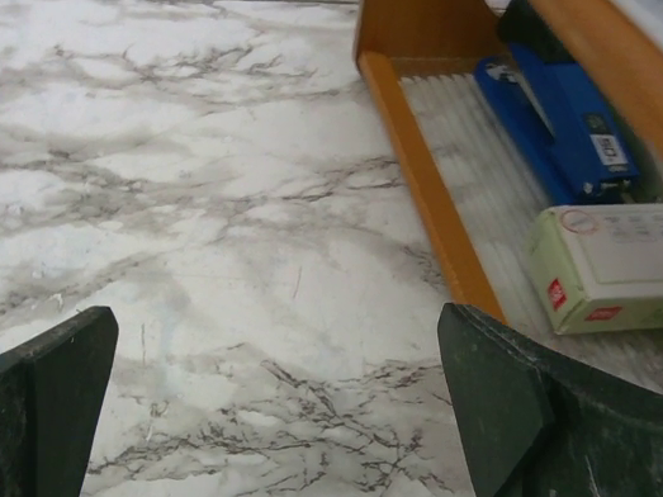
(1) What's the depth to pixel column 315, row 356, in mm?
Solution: About 263 millimeters.
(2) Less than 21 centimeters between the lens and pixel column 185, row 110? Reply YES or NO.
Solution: NO.
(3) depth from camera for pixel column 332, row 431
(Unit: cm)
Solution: Its depth is about 24.1 centimeters.
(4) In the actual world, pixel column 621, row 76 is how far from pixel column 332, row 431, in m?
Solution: About 0.173 meters.
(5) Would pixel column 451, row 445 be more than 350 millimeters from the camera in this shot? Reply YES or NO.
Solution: NO.
